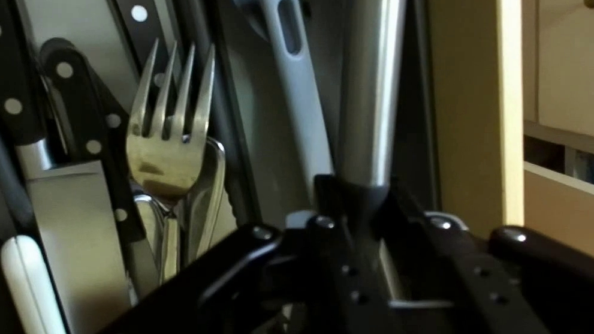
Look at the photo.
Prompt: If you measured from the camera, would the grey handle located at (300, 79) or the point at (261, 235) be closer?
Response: The point at (261, 235).

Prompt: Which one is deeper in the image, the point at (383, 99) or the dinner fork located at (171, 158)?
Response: The dinner fork located at (171, 158).

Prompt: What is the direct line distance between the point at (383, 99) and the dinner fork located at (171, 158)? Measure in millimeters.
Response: 112 millimeters.

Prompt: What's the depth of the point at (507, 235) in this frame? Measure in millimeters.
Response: 123 millimeters.

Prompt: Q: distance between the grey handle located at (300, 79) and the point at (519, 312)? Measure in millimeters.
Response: 161 millimeters.

